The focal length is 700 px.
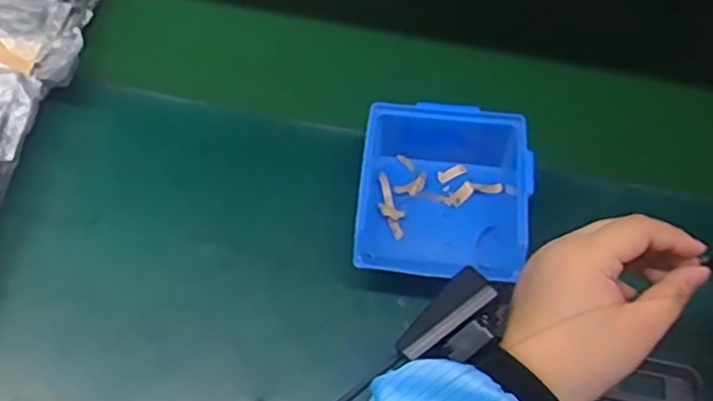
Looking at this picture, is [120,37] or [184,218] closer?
[184,218]

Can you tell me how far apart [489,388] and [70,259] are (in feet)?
1.187

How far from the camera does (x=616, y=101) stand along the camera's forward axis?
651 mm

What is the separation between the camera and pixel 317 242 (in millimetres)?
563

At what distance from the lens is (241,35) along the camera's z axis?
67.4cm

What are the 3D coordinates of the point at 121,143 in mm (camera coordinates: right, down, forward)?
(-211, -51, 625)

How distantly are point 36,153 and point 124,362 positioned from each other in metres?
0.215

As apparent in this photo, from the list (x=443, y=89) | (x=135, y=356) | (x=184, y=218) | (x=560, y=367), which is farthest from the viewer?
(x=443, y=89)

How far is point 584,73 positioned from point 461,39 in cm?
25.0

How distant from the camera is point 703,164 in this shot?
2.079ft

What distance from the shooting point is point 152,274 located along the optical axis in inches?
22.06

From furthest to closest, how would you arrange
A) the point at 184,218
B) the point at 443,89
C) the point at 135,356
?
the point at 443,89, the point at 184,218, the point at 135,356

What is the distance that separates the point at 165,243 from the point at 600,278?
0.348 meters

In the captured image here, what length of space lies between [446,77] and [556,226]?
0.636 ft

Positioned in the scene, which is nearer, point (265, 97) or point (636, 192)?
point (636, 192)

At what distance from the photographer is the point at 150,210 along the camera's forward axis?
0.591 m

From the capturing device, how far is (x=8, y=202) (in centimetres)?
58.1

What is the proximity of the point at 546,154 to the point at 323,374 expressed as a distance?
13.29 inches

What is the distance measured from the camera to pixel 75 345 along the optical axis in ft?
1.712

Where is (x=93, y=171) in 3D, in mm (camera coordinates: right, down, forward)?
(-230, -25, 609)

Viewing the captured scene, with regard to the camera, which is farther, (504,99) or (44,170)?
(504,99)

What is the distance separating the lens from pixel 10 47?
0.606m

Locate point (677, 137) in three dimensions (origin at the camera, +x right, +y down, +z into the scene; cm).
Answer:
(29.2, -5.7, 63.6)
